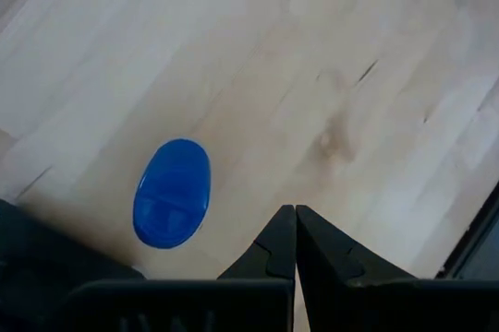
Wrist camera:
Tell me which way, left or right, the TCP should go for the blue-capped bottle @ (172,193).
Left.
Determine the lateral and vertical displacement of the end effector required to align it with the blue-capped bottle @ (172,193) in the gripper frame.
Left 6.7 cm, down 2.3 cm.
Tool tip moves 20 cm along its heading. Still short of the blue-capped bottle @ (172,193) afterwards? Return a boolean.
False
